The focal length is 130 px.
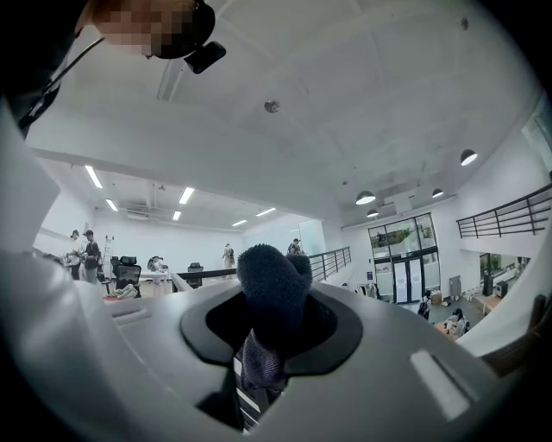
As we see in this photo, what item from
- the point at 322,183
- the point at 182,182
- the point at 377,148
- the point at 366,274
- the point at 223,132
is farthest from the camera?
the point at 366,274

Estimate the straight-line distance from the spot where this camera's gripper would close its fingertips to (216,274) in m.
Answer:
1.616

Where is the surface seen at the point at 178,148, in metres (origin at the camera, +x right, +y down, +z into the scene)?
(-1.208, -0.863, 1.292)

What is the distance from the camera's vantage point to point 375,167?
313.3cm

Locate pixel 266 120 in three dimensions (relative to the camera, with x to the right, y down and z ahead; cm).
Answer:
(-15.4, -166.9, 194.3)

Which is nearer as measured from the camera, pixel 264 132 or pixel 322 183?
pixel 264 132

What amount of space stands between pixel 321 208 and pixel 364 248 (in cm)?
366.5

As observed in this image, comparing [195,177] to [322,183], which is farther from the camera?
[322,183]

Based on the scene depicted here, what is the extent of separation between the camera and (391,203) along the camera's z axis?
147.91 inches

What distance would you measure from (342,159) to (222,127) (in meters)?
2.849

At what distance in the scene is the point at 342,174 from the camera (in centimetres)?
354.8

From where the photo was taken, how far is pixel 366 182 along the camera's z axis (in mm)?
3881

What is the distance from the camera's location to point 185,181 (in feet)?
4.570

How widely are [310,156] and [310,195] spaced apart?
1.049 metres

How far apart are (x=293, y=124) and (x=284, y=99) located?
0.530 meters

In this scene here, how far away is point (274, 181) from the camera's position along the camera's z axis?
2.473 m

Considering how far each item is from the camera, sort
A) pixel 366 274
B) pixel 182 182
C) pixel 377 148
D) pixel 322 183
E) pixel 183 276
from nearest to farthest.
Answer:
1. pixel 183 276
2. pixel 182 182
3. pixel 377 148
4. pixel 322 183
5. pixel 366 274

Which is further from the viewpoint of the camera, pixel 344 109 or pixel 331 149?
pixel 331 149

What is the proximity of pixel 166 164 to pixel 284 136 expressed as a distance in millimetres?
2085

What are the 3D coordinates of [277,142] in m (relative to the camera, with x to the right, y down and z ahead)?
(0.047, -1.530, 2.469)

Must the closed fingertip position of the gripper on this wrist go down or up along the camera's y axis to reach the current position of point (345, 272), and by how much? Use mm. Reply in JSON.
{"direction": "down", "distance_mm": 1927}

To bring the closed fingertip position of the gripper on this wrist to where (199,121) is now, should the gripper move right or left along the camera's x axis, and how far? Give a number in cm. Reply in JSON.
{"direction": "left", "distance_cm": 111.2}

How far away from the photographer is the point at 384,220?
4.821 m

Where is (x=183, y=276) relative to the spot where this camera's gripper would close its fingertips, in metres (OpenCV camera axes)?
(-0.925, 0.552, 0.992)

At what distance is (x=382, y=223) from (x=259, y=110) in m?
6.420

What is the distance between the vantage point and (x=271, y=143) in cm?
246.6

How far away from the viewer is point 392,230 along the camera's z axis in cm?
479.0
